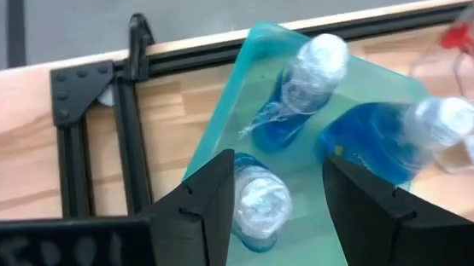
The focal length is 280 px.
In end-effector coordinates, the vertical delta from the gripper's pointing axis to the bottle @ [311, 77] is 0.020 m up.
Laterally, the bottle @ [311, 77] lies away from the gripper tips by 0.021 m right.
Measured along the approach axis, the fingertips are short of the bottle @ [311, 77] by 0.065 m.
